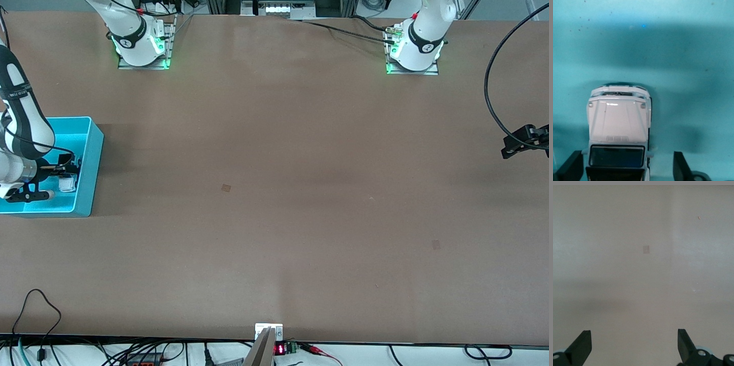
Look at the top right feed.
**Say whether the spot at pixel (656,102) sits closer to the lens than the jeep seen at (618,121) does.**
no

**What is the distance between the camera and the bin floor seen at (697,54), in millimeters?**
137 millimeters

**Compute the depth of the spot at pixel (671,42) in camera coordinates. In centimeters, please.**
13.4 centimeters

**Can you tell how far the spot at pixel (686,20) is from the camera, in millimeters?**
127 millimeters

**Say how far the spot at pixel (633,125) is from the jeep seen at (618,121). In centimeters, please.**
1.1 centimeters

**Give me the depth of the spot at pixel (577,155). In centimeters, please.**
13.8 centimeters

